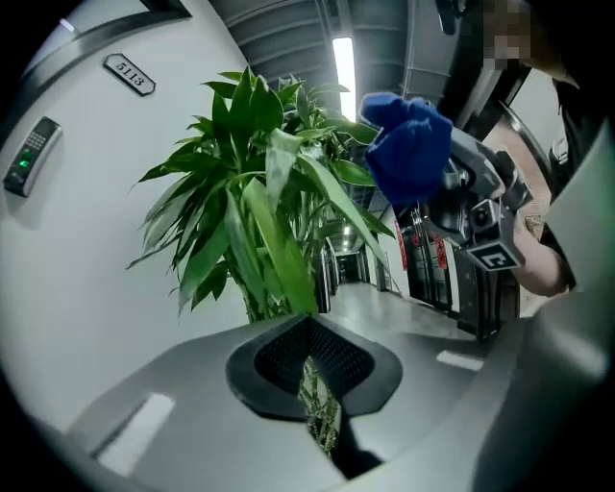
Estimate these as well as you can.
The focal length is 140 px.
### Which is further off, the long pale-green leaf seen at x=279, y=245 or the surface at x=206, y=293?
That's the surface at x=206, y=293.

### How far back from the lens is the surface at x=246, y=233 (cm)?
16.1 cm from the camera.

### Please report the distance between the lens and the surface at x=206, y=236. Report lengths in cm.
Depth: 18.0 cm.

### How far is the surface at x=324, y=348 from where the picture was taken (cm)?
Somewhere near 8.7 cm.

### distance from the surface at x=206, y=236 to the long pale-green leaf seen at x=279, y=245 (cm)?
My estimate is 11.7 cm.

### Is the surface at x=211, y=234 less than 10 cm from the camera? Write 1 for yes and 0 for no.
0

